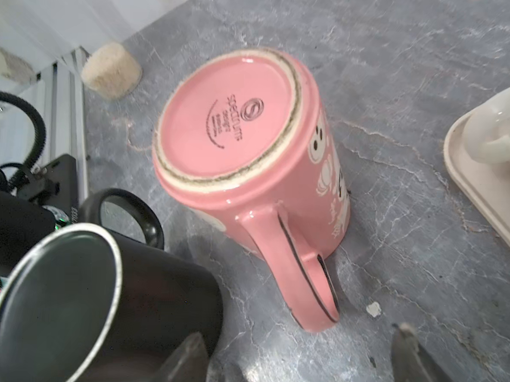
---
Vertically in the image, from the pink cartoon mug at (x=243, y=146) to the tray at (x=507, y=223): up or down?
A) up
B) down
B
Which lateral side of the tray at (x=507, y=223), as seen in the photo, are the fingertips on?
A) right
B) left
B
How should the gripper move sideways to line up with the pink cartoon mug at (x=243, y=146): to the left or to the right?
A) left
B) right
A
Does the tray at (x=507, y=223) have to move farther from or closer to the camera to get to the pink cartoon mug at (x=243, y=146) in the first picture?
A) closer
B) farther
A
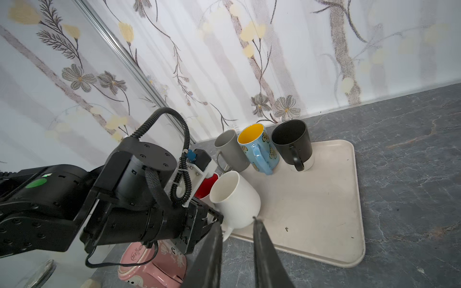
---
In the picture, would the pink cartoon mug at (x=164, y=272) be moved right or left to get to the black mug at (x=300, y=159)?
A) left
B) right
B
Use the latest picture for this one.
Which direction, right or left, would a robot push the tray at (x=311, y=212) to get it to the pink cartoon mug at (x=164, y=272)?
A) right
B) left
B
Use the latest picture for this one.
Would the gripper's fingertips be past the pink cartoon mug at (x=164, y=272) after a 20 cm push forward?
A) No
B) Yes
B
